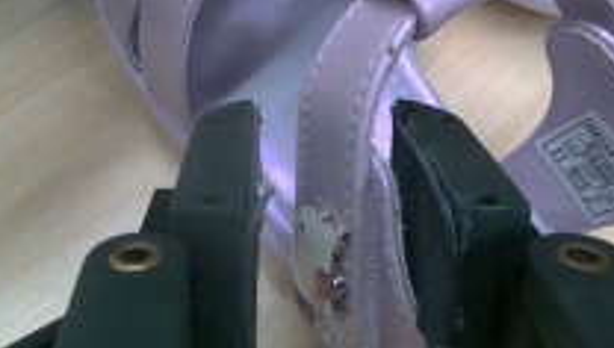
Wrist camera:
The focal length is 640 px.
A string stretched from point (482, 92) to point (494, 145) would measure 1.6 centimeters.
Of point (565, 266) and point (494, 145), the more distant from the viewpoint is point (494, 145).
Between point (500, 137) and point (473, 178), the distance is 9.1 centimeters.
